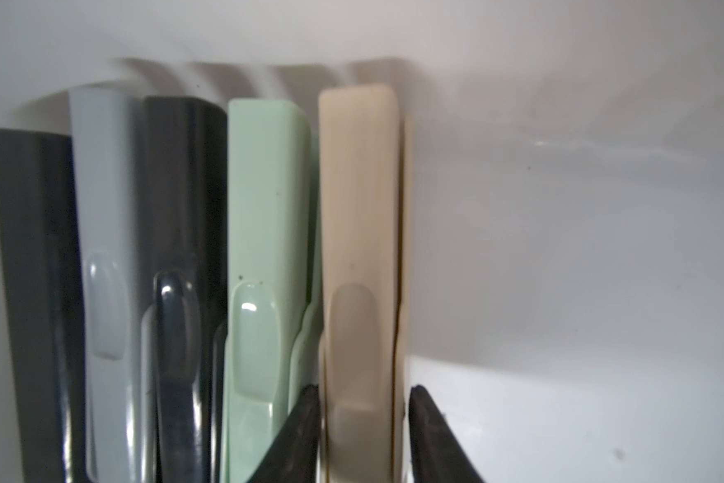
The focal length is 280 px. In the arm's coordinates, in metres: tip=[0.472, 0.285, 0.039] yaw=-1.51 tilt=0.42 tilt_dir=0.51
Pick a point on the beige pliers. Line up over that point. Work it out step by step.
Beige pliers: at (359, 203)
Spot straight below the gripper: (363, 397)
Error right in the picture ≈ 0.002 m
Error up in the picture ≈ 0.061 m
Picture right, in the arm's axes = (cos(yaw), sin(yaw)) = (cos(-1.51), sin(-1.51)) = (0.061, -0.998)
Picture up, in the arm's axes = (-sin(yaw), cos(yaw)) = (0.998, 0.061)
Move = error right × picture right + error up × picture up = 0.002 × (0.061, -0.998) + 0.061 × (0.998, 0.061) = (0.061, 0.002) m
New position = tip + move = (0.472, 0.285) + (0.061, 0.002) = (0.533, 0.287) m
Length of the move = √(0.061² + 0.002²) = 0.061 m
Lined up before the move (within 0.02 m)? 0.061 ≥ 0.02, so no
